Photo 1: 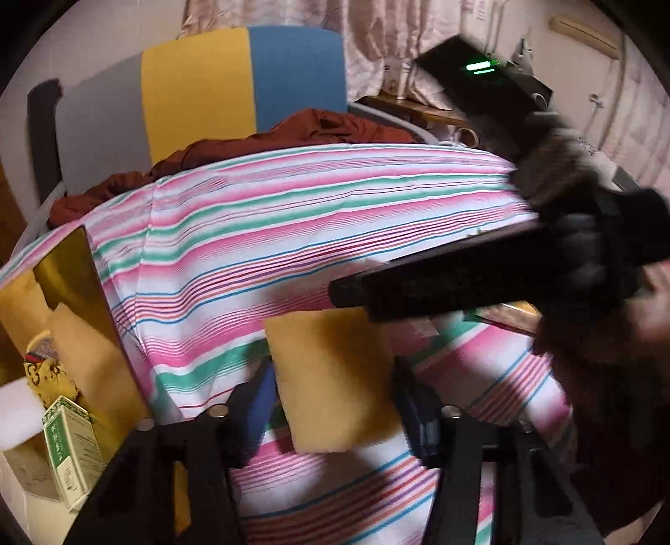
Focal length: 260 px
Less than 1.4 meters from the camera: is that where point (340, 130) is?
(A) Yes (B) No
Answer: A
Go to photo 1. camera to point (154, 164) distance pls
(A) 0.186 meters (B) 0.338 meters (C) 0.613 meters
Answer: C
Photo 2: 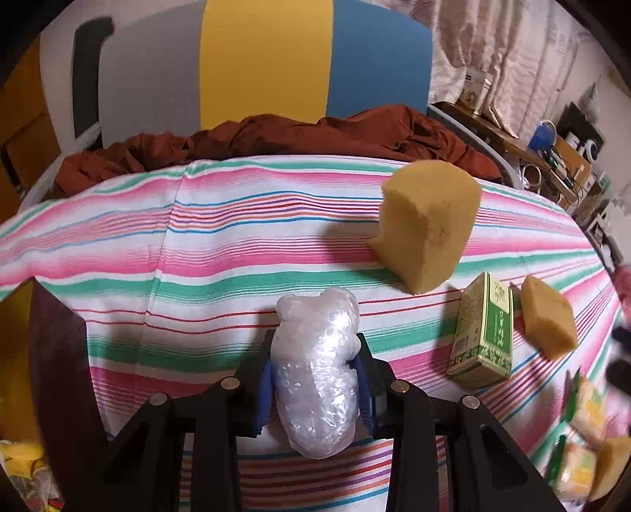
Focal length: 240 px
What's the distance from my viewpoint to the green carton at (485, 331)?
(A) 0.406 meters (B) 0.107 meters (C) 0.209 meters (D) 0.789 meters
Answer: B
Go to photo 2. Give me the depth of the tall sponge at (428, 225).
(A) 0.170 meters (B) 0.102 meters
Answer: B
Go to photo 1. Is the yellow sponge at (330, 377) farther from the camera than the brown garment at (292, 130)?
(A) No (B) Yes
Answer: A
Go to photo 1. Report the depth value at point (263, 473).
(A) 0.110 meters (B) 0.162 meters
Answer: A
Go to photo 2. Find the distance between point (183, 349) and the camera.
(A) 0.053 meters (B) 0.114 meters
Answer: B
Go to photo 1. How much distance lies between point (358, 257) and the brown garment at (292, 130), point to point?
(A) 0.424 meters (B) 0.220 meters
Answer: A
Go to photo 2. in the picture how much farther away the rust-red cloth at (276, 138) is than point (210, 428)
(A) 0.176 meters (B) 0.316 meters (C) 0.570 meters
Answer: A
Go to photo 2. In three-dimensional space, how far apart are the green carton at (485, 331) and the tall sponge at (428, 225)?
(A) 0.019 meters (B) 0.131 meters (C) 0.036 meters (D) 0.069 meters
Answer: D
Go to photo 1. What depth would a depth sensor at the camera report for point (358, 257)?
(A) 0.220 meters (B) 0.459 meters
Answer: A
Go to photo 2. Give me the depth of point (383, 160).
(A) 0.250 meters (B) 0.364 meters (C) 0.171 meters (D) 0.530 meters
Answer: A
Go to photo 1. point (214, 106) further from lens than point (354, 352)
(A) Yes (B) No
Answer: A
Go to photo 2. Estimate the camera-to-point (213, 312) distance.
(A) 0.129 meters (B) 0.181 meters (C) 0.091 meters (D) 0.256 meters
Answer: A
